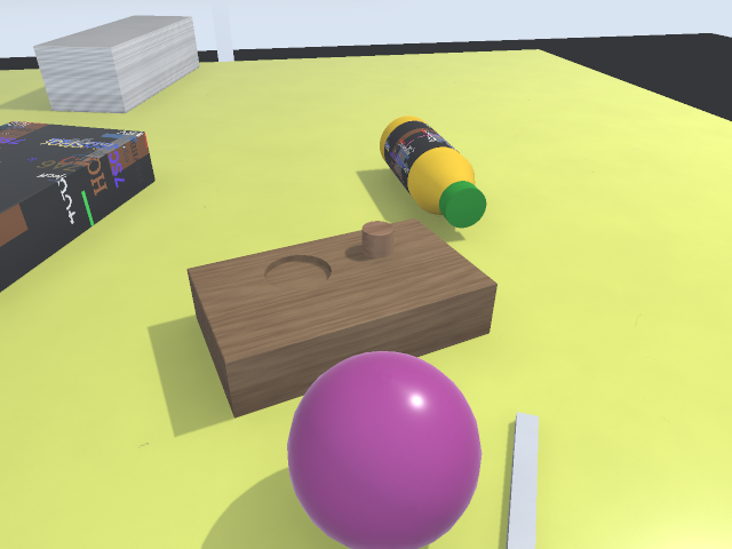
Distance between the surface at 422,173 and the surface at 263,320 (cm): 19.3
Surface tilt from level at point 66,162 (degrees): 0
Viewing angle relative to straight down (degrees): 58
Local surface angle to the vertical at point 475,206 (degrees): 0
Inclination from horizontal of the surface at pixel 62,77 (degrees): 90
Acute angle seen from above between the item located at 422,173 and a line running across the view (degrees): 76
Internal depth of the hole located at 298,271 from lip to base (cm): 0.4
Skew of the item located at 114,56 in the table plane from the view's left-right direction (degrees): 85
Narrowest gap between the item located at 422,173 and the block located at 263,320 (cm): 3.6
